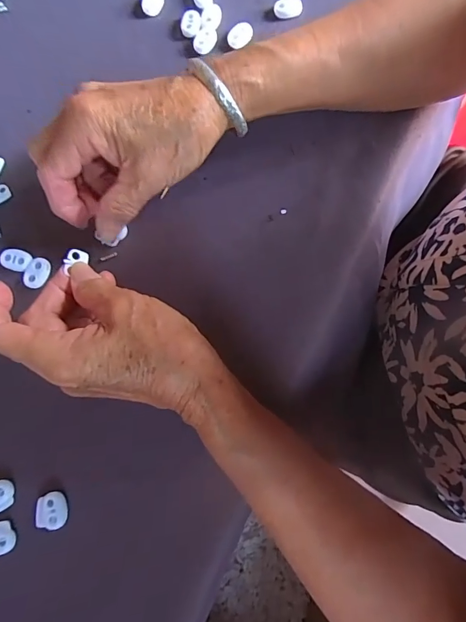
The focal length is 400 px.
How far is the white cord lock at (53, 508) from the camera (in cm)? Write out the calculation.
Opposite edges: (52, 491), (52, 531)
Physical size ~ 2.6 cm
Apparent size = 531 - 491 = 40 px
Depth = focal length * physical size / apparent size = 400 * 2.6 / 40 = 26.0 cm
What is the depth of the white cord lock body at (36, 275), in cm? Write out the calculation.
Opposite edges: (45, 259), (28, 288)
Physical size ~ 2.4 cm
Apparent size = sqrt((45 - 28)**2 + (288 - 259)**2) = 34 px
Depth = focal length * physical size / apparent size = 400 * 2.4 / 34 = 28.2 cm
